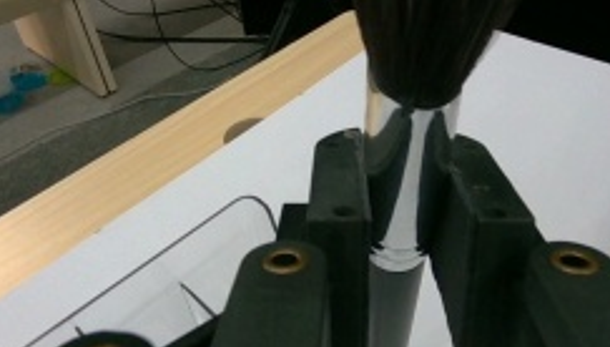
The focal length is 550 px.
Input: How far does the makeup brush at (422, 26) lie from the point of view of this shot? Tell me briefly.
Output: Looks like 69mm.
Input: Do you think the surface at (149, 21) or the surface at (161, 84) is closer to the camera? Tell me briefly.
Output: The surface at (161, 84) sits closer.
Input: Which is the more faraway one, the surface at (478, 323) or the surface at (116, 11)? Tell me briefly.
Output: Looks like the surface at (116, 11).
Input: Find the distance between the surface at (154, 8) and the camera. Tell me briefly.
Output: Approximately 2150mm.
Input: how about the surface at (445, 119), is it farther than 40mm from the camera
Output: Yes
